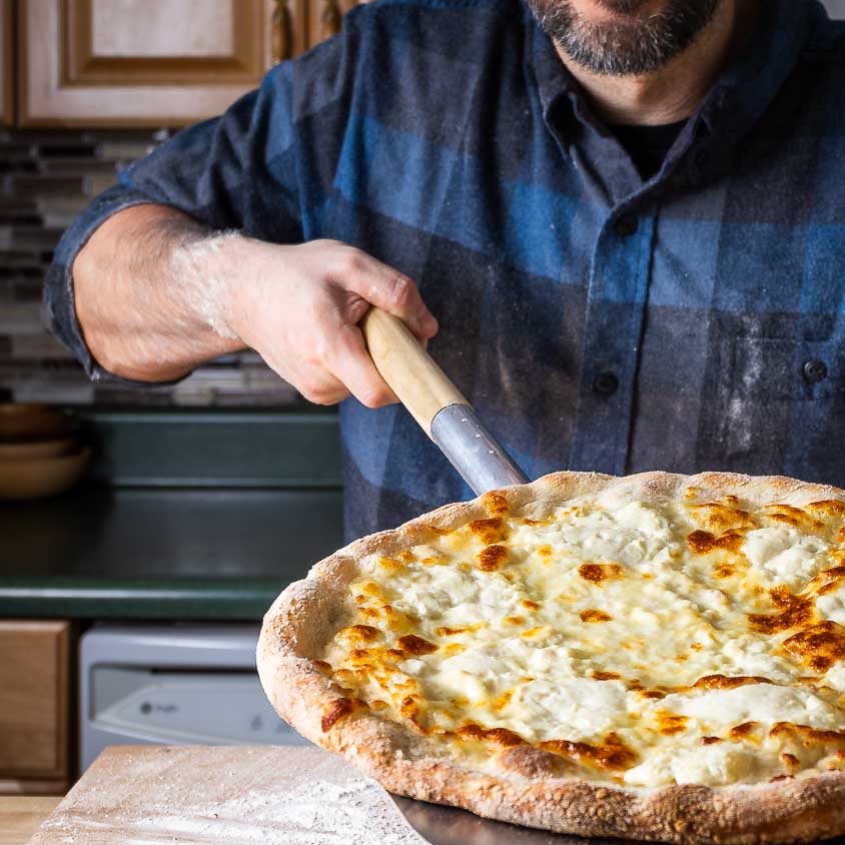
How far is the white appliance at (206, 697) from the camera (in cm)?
219.7
